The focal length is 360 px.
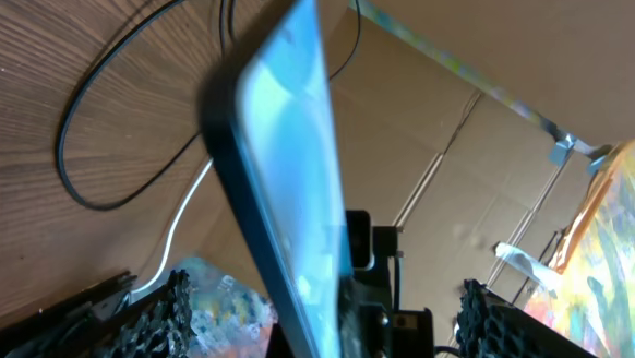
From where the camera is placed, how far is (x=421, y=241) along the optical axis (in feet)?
3.27

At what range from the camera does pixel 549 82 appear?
2.587 ft

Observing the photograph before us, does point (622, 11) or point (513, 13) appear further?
point (513, 13)

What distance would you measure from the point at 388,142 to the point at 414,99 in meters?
0.14

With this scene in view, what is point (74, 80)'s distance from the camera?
0.862 ft

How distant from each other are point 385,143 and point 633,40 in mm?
555

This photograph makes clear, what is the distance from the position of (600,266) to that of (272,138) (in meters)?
1.25

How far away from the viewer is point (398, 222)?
994mm

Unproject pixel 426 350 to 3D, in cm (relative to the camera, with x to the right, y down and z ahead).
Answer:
(6.5, 10.3, 20.9)

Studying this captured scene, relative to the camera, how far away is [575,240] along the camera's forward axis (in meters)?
0.98

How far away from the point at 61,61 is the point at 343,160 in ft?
2.57

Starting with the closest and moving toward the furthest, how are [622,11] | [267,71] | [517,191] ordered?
1. [267,71]
2. [622,11]
3. [517,191]

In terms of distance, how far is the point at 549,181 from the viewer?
978 millimetres

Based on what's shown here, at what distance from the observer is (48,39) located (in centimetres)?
22.6

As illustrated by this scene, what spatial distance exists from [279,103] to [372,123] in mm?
930

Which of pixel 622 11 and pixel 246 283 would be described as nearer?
pixel 622 11

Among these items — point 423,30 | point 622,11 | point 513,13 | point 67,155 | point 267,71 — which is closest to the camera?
point 267,71

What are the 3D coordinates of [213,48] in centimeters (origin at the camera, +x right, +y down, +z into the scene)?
(-12.3, -15.4, 42.1)

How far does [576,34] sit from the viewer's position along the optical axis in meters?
0.61

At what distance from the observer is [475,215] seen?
988 mm

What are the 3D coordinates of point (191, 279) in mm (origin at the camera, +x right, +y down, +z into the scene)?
(-353, 284, 1011)

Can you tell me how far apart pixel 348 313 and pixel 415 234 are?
0.89 m

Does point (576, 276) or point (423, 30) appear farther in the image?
point (576, 276)
